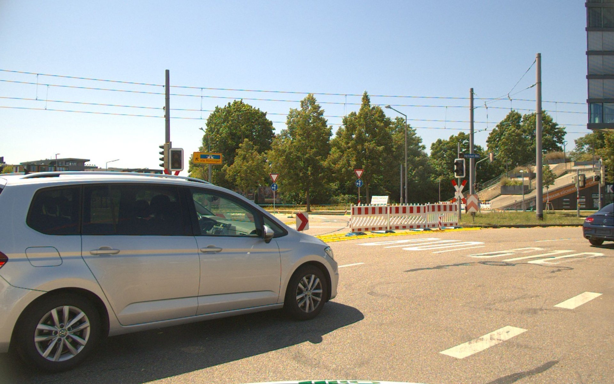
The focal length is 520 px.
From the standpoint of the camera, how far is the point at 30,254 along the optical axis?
13.6ft

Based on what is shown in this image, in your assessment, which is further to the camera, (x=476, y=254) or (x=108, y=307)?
(x=476, y=254)

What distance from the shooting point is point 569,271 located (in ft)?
33.6

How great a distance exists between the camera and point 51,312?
13.9 ft

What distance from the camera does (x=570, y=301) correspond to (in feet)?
24.0

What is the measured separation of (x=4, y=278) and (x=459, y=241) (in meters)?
14.6

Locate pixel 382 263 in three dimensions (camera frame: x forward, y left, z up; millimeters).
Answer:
(11149, -1520, -1540)

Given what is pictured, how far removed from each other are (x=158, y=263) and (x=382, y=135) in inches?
2103

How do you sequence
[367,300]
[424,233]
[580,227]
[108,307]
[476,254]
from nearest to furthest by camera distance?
[108,307]
[367,300]
[476,254]
[580,227]
[424,233]

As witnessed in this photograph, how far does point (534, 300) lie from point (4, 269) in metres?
6.52

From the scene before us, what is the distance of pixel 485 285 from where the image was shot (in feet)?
28.1

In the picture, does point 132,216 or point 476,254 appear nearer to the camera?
point 132,216

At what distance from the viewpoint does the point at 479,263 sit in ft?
37.0

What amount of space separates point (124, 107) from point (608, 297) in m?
23.3

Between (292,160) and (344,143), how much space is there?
20.4 feet

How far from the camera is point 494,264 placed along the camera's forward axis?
11.2 metres

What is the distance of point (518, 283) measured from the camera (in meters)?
8.79

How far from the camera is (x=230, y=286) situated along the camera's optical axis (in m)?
5.42

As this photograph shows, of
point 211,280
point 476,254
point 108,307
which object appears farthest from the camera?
point 476,254

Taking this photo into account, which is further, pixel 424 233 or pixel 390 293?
pixel 424 233

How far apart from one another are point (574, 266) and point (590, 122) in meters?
62.9

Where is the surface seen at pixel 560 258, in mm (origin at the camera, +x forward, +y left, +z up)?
(12415, -5970, -1596)

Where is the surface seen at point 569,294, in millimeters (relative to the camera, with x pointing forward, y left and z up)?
(7916, -3940, -1538)
